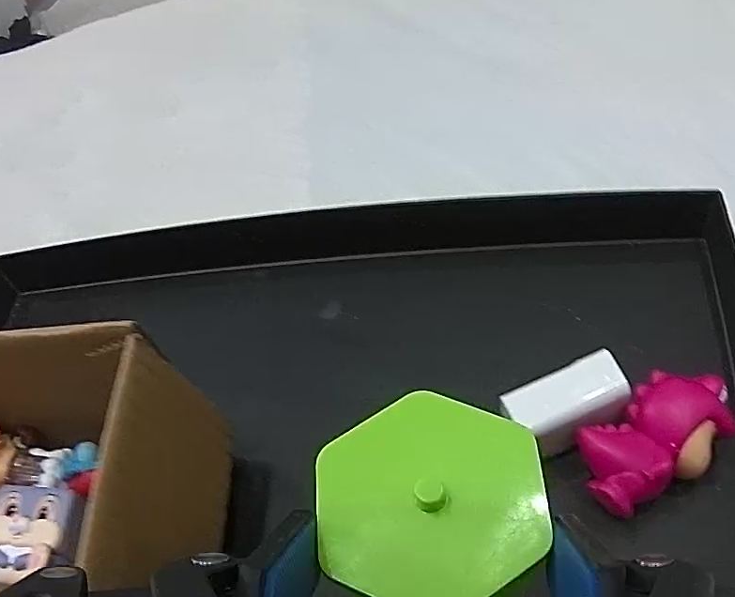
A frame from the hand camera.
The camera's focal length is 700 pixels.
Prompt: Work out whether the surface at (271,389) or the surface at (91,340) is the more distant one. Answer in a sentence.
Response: The surface at (271,389) sits farther back.

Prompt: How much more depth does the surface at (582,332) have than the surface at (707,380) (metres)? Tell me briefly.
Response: Roughly 0.054 meters.

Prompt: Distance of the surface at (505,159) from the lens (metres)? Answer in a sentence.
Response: It's about 0.378 meters away.

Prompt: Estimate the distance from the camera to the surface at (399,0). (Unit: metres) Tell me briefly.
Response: About 0.503 meters from the camera.

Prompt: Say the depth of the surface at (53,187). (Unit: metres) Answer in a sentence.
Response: It's about 0.466 meters away.

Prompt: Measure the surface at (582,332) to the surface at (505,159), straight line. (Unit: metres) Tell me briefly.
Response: About 0.123 meters.

